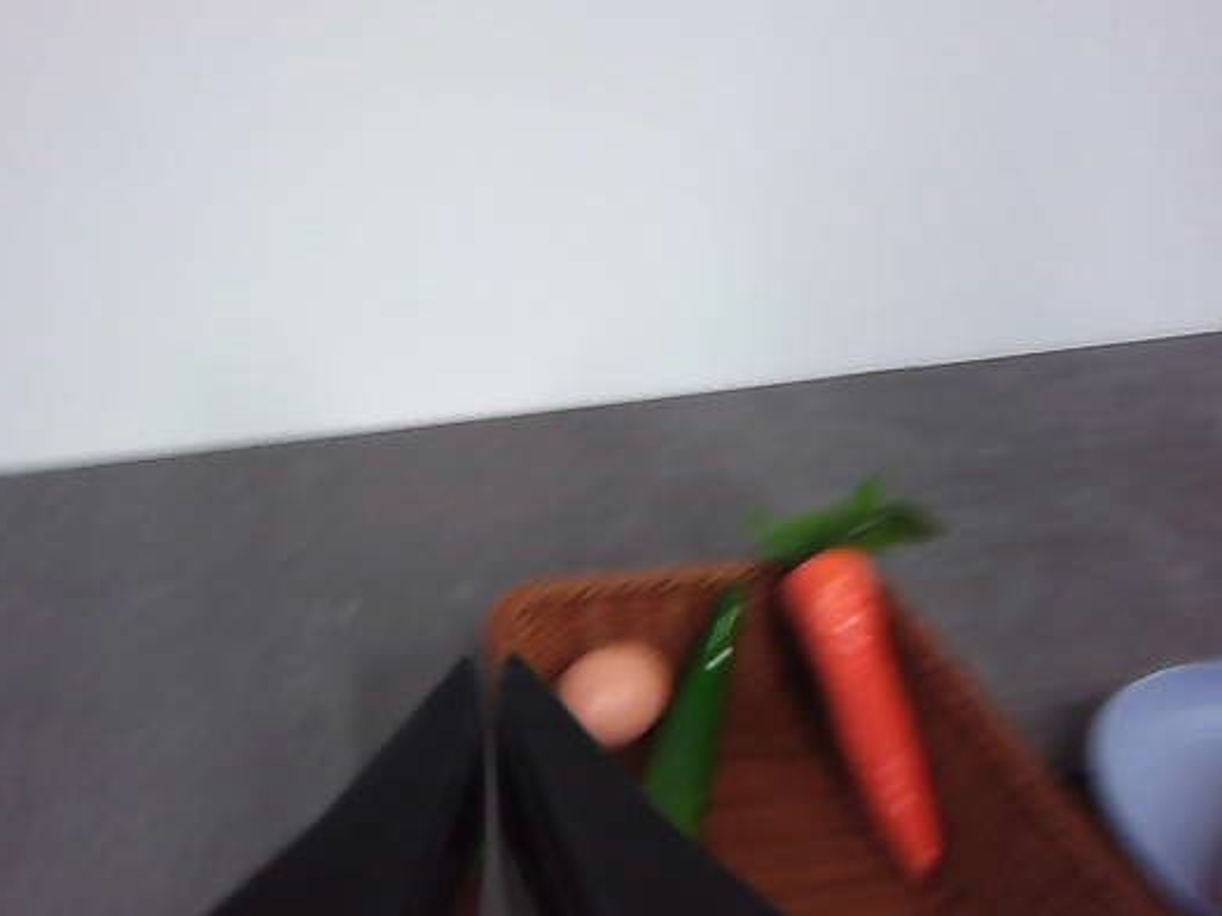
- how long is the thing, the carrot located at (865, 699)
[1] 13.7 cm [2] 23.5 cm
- 1
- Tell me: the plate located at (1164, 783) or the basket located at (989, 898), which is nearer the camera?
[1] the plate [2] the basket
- 2
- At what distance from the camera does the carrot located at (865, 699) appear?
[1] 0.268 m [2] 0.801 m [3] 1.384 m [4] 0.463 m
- 4
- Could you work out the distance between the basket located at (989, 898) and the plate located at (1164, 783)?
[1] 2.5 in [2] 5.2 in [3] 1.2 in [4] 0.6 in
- 2
